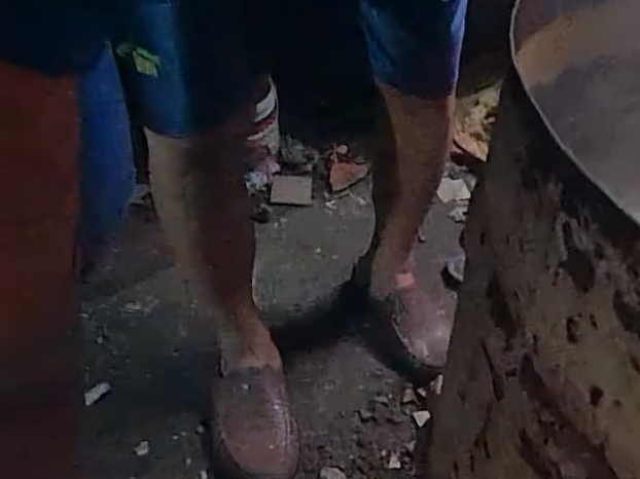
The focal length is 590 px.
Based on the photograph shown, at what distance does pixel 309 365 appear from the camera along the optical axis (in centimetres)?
92.6

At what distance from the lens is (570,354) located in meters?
0.223

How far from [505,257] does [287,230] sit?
0.978 m

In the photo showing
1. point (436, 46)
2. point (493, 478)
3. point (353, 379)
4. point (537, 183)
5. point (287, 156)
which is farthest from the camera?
point (287, 156)

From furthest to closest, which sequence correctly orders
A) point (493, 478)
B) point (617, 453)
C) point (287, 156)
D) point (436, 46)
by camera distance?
1. point (287, 156)
2. point (436, 46)
3. point (493, 478)
4. point (617, 453)

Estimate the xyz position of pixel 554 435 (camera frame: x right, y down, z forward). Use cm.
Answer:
(9.6, 8.0, 24.2)

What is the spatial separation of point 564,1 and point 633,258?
1.456m

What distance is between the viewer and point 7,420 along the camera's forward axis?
2.422ft

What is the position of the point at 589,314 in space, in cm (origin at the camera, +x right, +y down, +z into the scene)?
(9.4, 2.6, 20.6)

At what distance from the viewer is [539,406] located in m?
0.250

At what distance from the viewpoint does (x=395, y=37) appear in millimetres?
702

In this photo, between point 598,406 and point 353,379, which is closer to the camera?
point 598,406

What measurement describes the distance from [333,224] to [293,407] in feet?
1.702

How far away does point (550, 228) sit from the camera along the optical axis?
8.83 inches

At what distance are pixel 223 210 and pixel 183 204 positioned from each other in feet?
0.184

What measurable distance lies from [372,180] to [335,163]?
0.302 ft

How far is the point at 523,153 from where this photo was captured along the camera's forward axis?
9.86 inches

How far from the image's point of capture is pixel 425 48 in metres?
0.690

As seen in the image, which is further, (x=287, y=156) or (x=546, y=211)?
(x=287, y=156)

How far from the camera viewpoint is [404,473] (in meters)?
0.800

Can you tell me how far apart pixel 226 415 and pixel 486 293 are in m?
0.592

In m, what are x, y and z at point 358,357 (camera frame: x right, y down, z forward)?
(0.062, 0.189, 0.950)

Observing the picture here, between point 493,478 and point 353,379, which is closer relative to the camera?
point 493,478
